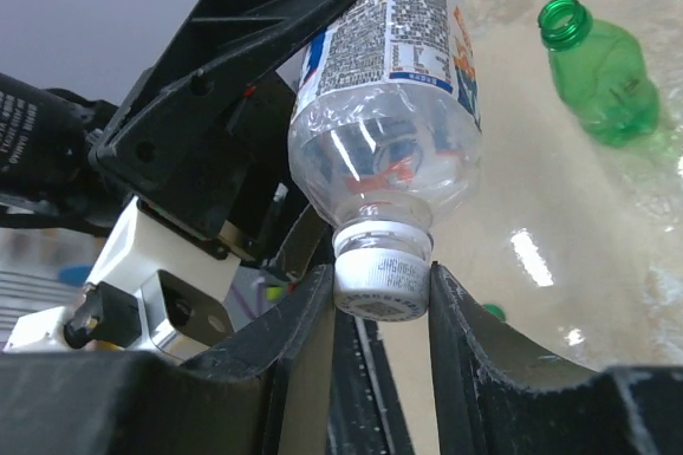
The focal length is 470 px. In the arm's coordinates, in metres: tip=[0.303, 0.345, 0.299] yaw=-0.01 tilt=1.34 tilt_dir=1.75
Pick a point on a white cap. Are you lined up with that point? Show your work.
White cap: pixel (379, 283)
Spot straight below the gripper: (383, 272)
Offset right in the picture ≈ 0.009 m
Offset up in the picture ≈ -0.008 m
Picture right, in the arm's axes = (cos(yaw), sin(yaw)) = (cos(-0.01), sin(-0.01)) = (1.000, -0.010)
Picture up, in the arm's axes = (-sin(yaw), cos(yaw)) = (0.010, 1.000)
Move = offset right * picture right + offset up * picture up = 0.009 * (1.000, -0.010) + (-0.008) * (0.010, 1.000) = (0.009, -0.008) m
Target = tip + move = (0.303, 0.345) + (0.009, -0.008) = (0.312, 0.337) m
Length of the move = sqrt(0.009^2 + (-0.008)^2) = 0.012 m
Lined up (within 0.02 m)? 0.012 < 0.02, so yes
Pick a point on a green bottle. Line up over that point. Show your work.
Green bottle: pixel (599, 76)
Spot straight below the gripper: (383, 272)
Offset right in the picture ≈ 0.045 m
Offset up in the picture ≈ 0.164 m
Picture right, in the arm's axes = (cos(yaw), sin(yaw)) = (cos(-0.01), sin(-0.01)) = (1.000, -0.010)
Picture up, in the arm's axes = (-sin(yaw), cos(yaw)) = (0.010, 1.000)
Move = offset right * picture right + offset up * picture up = 0.045 * (1.000, -0.010) + 0.164 * (0.010, 1.000) = (0.047, 0.164) m
Target = tip + move = (0.303, 0.345) + (0.047, 0.164) = (0.350, 0.509) m
Length of the move = sqrt(0.047^2 + 0.164^2) = 0.171 m
Already lined up (within 0.02 m)? 0.171 >= 0.02, so no
